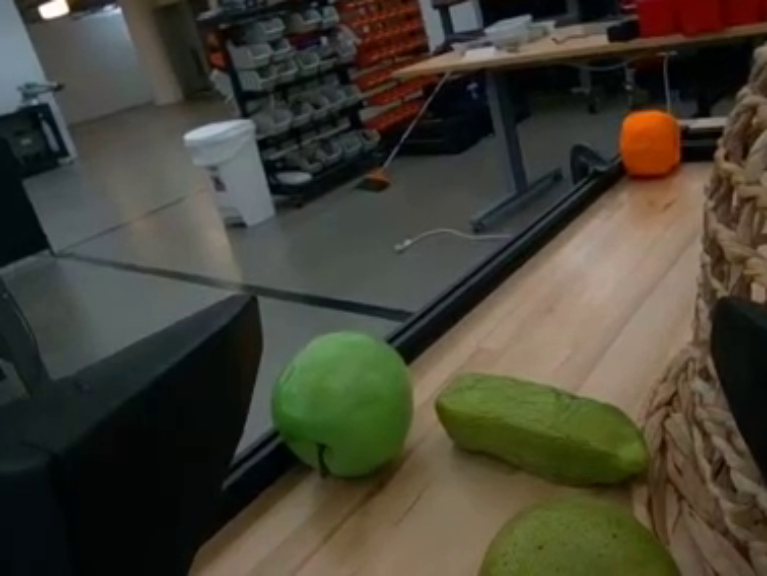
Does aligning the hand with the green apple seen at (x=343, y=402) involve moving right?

No

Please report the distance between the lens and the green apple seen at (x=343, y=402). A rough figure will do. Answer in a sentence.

The camera is 36 cm from the green apple seen at (x=343, y=402).

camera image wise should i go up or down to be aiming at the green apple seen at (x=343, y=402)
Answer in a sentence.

Shift down, then it points at the green apple seen at (x=343, y=402).

